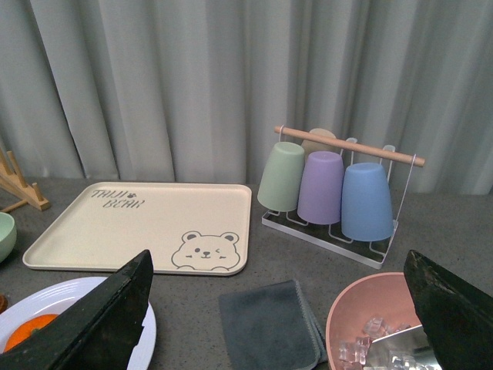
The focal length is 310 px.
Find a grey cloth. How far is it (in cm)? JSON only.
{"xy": [273, 331], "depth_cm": 39.4}
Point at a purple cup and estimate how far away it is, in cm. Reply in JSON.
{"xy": [320, 189], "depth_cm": 48.5}
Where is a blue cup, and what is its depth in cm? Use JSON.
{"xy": [367, 221], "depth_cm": 45.4}
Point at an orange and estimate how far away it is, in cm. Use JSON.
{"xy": [18, 335], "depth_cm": 38.0}
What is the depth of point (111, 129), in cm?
71.6
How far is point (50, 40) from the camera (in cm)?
57.7
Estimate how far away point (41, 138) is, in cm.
71.5
